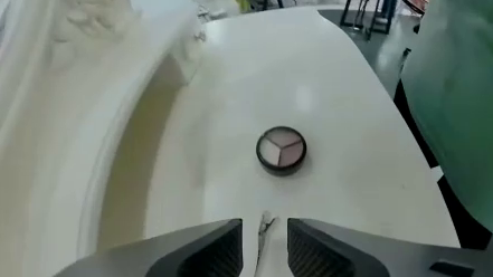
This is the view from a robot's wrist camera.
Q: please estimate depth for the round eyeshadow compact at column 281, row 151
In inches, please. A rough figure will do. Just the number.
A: 6
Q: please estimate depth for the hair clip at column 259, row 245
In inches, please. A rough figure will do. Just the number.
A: 5
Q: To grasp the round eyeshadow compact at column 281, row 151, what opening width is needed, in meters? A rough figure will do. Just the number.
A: 0.05
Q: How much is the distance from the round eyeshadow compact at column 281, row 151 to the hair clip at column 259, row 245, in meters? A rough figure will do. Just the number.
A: 0.09
